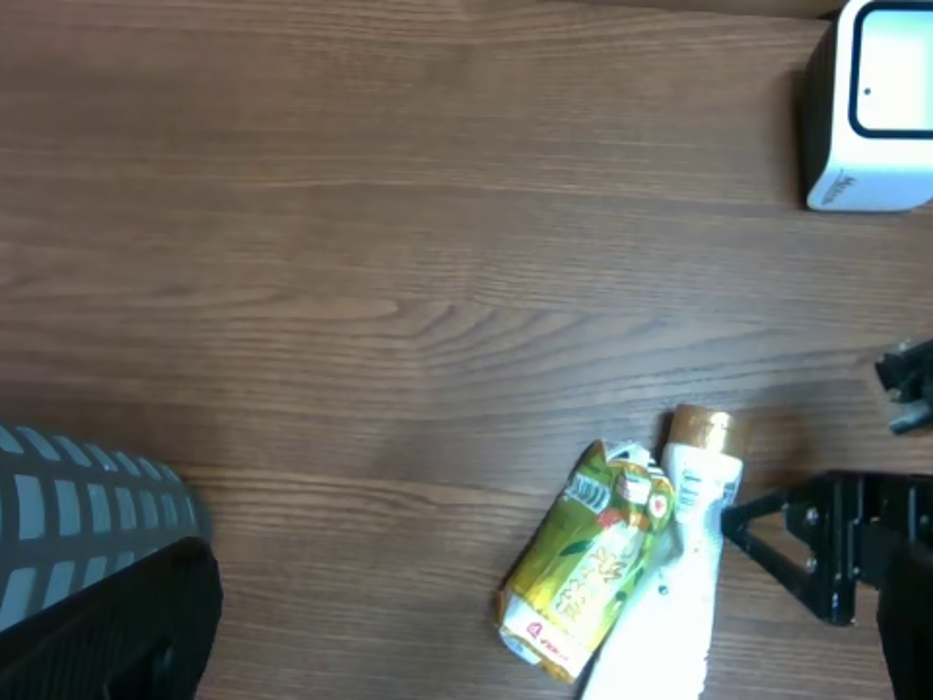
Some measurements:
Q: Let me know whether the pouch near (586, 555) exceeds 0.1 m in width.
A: no
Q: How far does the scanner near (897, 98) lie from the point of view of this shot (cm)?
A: 39.9 cm
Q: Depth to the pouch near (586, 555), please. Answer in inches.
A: 14.4 in
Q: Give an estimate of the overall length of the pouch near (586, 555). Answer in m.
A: 0.133 m
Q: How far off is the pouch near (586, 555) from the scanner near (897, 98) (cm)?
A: 34.6 cm
